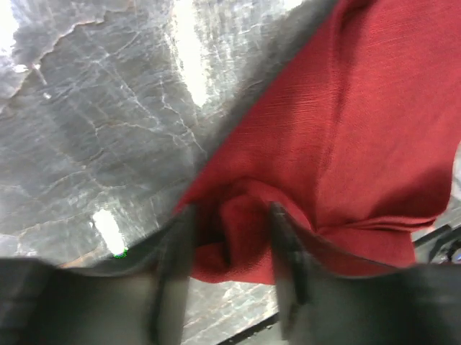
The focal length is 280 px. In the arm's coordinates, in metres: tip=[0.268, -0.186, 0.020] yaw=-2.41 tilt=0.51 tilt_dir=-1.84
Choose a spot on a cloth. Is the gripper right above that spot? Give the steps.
Cloth: at (348, 141)
Going straight down, the gripper lands at: (231, 208)
Error right in the picture ≈ 0.079 m
Error up in the picture ≈ 0.019 m
Picture right, in the arm's axes = (cos(yaw), sin(yaw)) = (cos(-2.41), sin(-2.41)) = (-0.744, -0.668)
Picture up, in the arm's axes = (-sin(yaw), cos(yaw)) = (0.668, -0.744)
Move = error right × picture right + error up × picture up = 0.079 × (-0.744, -0.668) + 0.019 × (0.668, -0.744) = (-0.046, -0.067) m
Target = tip + move = (0.268, -0.186) + (-0.046, -0.067) = (0.222, -0.253) m
Distance to move = √((-0.046)² + (-0.067)²) = 0.081 m
Lined up (within 0.02 m)? 0.081 ≥ 0.02, so no
